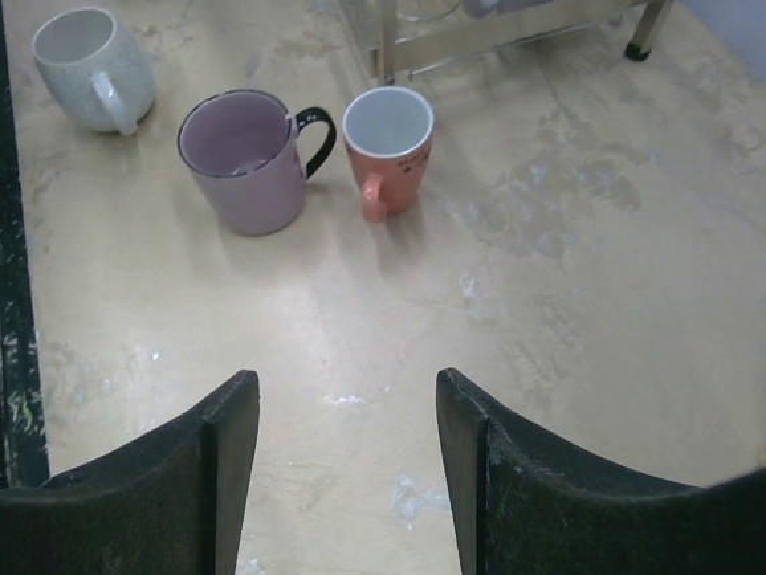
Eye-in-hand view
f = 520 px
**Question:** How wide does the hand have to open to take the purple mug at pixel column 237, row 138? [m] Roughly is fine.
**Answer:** 0.10 metres

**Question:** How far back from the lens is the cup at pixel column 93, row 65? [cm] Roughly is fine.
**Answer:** 45 centimetres

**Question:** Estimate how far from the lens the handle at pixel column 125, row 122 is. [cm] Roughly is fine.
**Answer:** 47 centimetres

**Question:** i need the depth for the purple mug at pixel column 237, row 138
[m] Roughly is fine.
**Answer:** 0.44 metres

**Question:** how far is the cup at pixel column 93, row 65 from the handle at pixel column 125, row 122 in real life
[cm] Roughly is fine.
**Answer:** 5 centimetres

